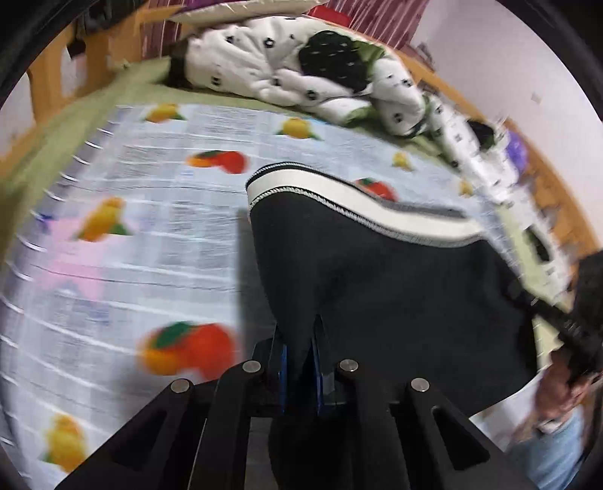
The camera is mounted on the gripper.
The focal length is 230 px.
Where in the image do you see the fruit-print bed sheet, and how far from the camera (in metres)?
(x=151, y=241), 0.196 metres
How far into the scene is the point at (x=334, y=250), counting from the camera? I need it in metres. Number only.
0.149
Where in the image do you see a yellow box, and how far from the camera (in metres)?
Not in the image
